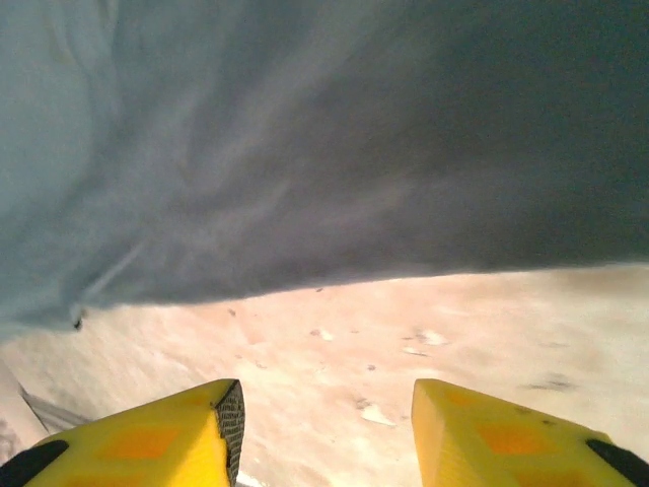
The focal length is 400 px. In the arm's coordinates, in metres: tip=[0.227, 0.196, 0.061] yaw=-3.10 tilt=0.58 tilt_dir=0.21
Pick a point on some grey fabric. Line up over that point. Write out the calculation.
Grey fabric: pixel (201, 149)
Going straight down, the gripper lands at: (413, 284)
Error right in the picture ≈ -0.091 m
Error up in the picture ≈ 0.031 m
Picture right, in the arm's axes = (cos(yaw), sin(yaw)) = (cos(-3.10), sin(-3.10)) = (-0.999, -0.042)
Picture up, in the arm's axes = (-sin(yaw), cos(yaw)) = (0.042, -0.999)
Move = error right × picture right + error up × picture up = -0.091 × (-0.999, -0.042) + 0.031 × (0.042, -0.999) = (0.092, -0.027) m
Goal = tip + move = (0.227, 0.196) + (0.092, -0.027) = (0.319, 0.169) m
Distance to move = √(0.092² + (-0.027)²) = 0.096 m
Lined up to begin with (within 0.02 m)? 0.096 ≥ 0.02, so no
